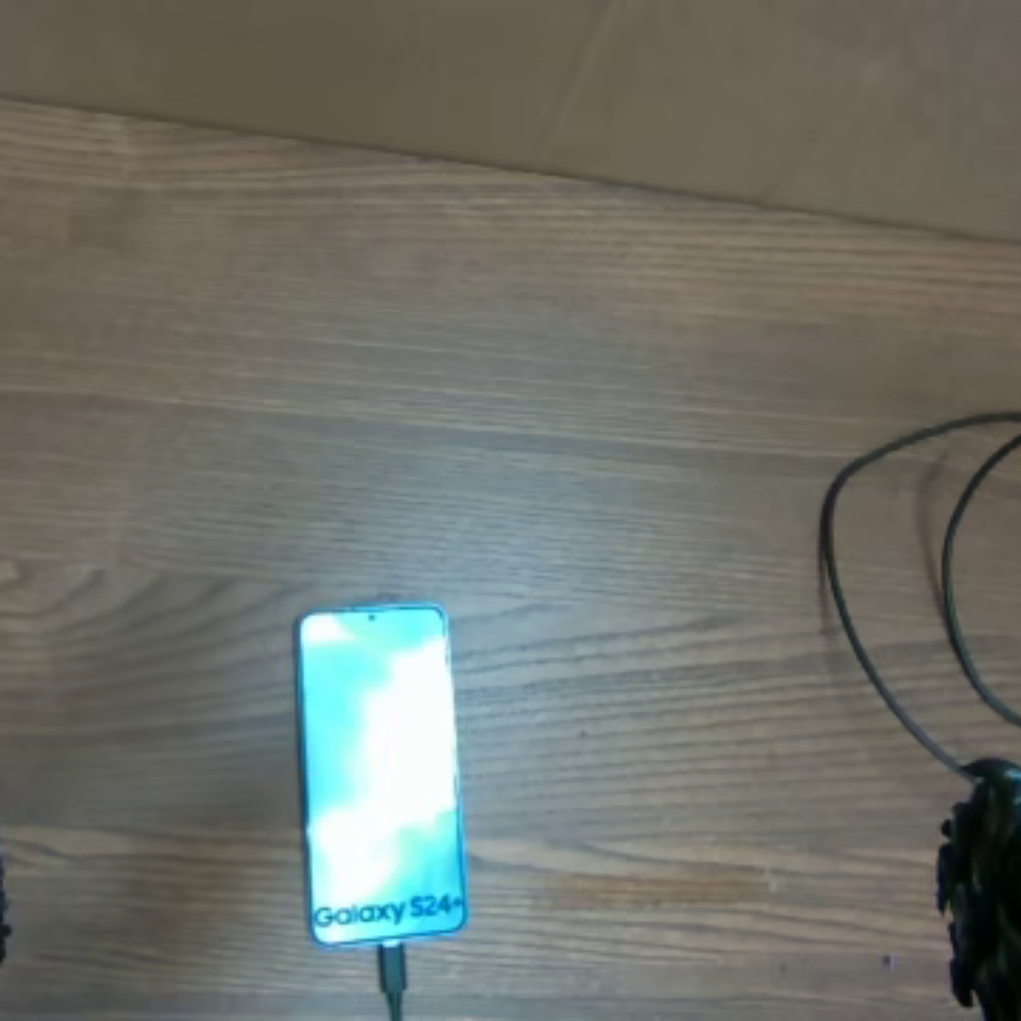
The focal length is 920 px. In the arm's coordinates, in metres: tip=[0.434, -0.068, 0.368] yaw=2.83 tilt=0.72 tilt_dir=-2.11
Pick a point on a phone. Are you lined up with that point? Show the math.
Phone: pixel (372, 650)
Going straight down, the gripper lands at: (296, 756)
Gap right in the picture ≈ 0.036 m
Gap up in the picture ≈ 0.052 m
Picture right, in the arm's axes = (cos(yaw), sin(yaw)) = (cos(2.83), sin(2.83)) = (-0.952, 0.307)
Picture up, in the arm's axes = (-sin(yaw), cos(yaw)) = (-0.307, -0.952)
Move = gap right · picture right + gap up · picture up = 0.036 · (-0.952, 0.307) + 0.052 · (-0.307, -0.952) = (-0.050, -0.038) m
Target = tip + move = (0.434, -0.068) + (-0.050, -0.038) = (0.384, -0.106) m
Length of the move = √((-0.050)² + (-0.038)²) = 0.063 m
Lined up (within 0.02 m)? 0.063 ≥ 0.02, so no
